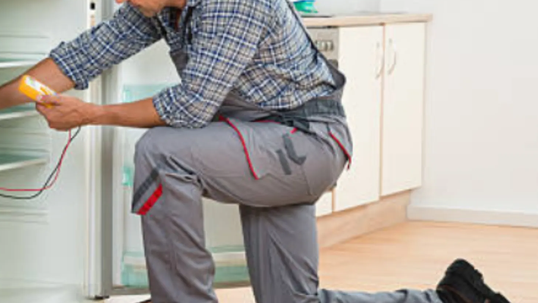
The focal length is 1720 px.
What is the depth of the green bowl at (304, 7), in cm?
695.7
